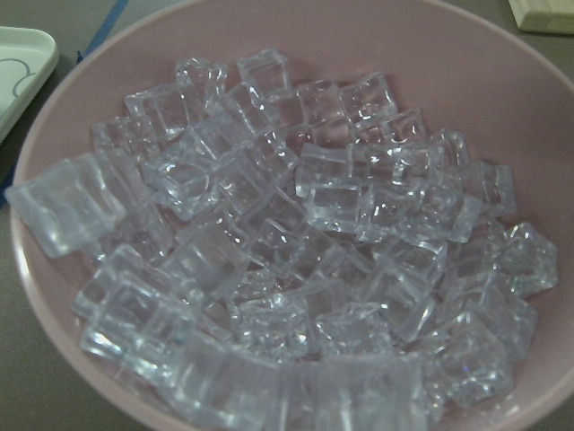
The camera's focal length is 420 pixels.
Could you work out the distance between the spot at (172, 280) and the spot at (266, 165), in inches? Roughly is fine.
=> around 3 inches
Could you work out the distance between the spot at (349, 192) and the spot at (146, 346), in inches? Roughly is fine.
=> around 5 inches
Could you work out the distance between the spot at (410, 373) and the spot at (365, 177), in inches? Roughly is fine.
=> around 4 inches
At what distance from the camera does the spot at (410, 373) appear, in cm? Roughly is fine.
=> around 12 centimetres
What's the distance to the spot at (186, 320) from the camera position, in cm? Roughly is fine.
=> around 13 centimetres
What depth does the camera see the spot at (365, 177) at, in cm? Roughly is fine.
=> around 21 centimetres
